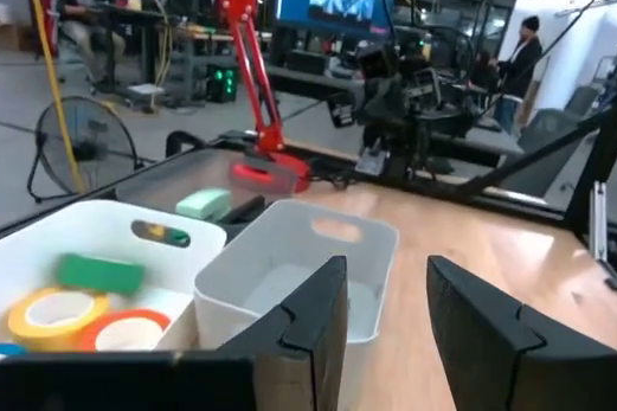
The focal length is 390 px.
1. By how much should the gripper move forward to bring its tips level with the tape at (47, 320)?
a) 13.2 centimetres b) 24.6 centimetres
a)
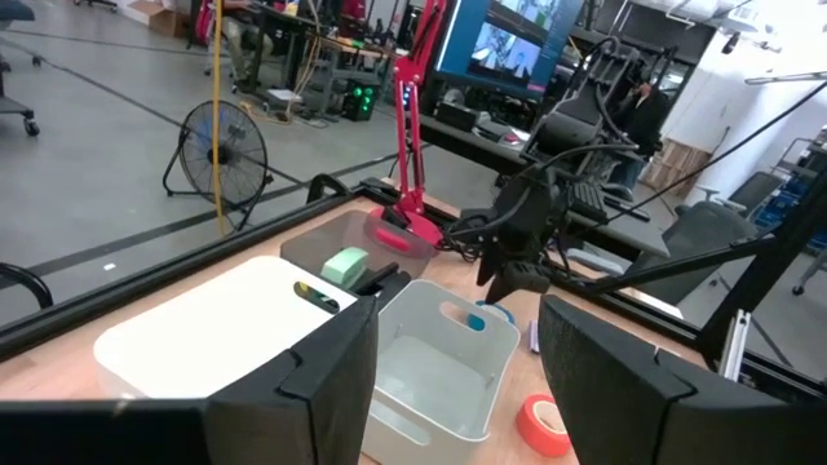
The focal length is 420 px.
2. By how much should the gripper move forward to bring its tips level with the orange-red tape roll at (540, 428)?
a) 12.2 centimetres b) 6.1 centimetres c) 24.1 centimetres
c)
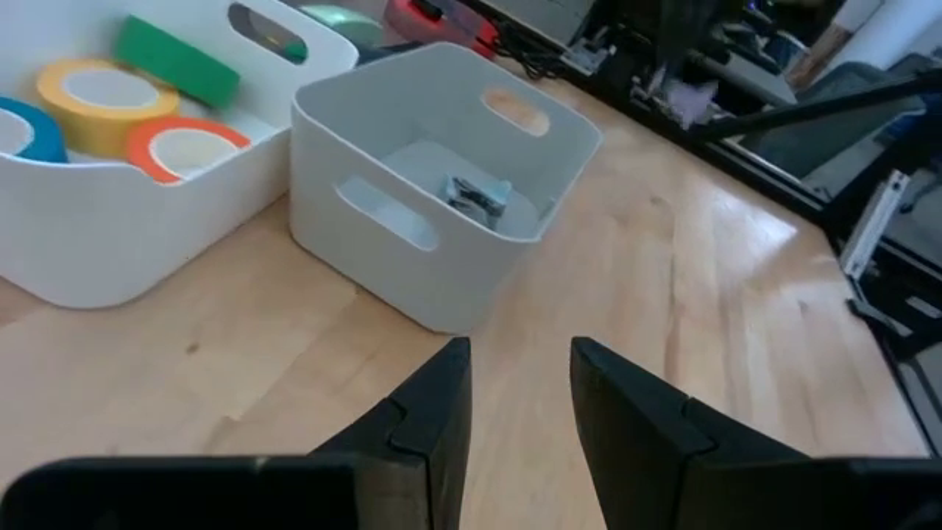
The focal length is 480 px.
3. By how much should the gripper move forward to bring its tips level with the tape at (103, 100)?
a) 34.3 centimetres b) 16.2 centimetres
b)
